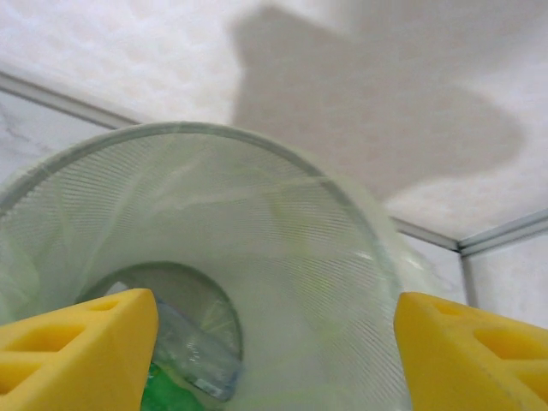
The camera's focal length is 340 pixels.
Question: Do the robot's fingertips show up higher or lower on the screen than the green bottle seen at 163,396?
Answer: higher

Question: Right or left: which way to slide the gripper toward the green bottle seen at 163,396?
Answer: left

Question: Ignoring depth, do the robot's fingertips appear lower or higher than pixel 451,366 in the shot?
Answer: higher

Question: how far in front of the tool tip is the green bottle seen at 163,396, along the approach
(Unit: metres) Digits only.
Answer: 0.131

